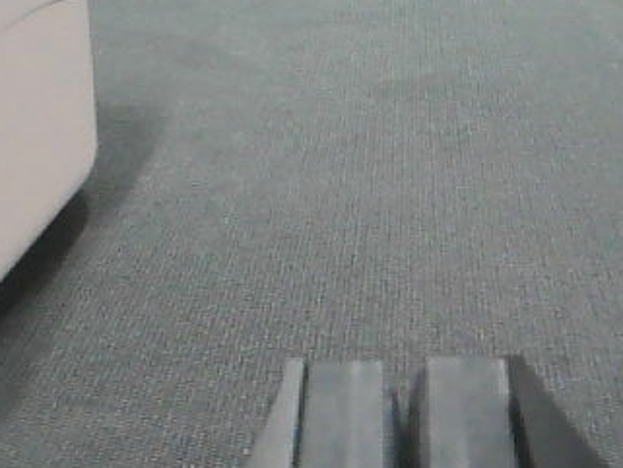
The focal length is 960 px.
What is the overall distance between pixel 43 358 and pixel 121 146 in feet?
0.58

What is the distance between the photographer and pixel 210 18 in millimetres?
679

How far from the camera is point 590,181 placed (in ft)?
1.44

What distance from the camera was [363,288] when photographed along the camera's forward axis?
0.37 metres

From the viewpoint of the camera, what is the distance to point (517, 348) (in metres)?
0.34

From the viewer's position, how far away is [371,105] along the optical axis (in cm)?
53.0

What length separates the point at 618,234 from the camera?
0.40 metres

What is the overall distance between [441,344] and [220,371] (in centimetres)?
7.6

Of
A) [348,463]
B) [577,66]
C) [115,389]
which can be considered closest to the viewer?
[348,463]

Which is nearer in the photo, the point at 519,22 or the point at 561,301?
the point at 561,301

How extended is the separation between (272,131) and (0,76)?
0.19 metres

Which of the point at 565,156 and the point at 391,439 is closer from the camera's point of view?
the point at 391,439

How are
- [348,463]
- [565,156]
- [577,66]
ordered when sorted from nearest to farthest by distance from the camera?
[348,463] → [565,156] → [577,66]

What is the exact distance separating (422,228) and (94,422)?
0.16 meters

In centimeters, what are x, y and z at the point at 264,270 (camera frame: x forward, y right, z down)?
(38.7, -1.8, 1.4)

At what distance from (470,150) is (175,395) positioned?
21.6cm

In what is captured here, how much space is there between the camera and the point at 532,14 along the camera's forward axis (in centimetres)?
66.1

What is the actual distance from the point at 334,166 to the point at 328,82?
113mm

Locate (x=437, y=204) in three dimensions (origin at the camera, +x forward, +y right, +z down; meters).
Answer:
(0.426, 0.056, -0.013)

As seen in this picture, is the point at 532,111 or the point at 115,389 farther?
the point at 532,111

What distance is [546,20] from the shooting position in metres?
0.65

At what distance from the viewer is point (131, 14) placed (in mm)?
695

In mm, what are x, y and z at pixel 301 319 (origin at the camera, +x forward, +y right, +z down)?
(357, -3, 31)
